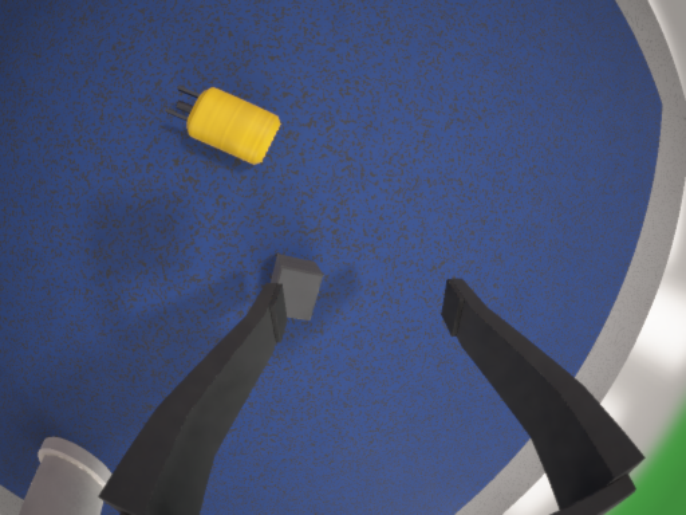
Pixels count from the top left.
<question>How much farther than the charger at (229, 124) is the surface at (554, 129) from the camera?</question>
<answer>9 cm</answer>
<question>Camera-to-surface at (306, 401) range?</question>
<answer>21 cm</answer>
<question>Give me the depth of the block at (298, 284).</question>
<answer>15 cm</answer>
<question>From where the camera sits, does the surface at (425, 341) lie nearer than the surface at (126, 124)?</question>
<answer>No</answer>
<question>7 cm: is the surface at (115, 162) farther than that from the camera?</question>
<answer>Yes</answer>
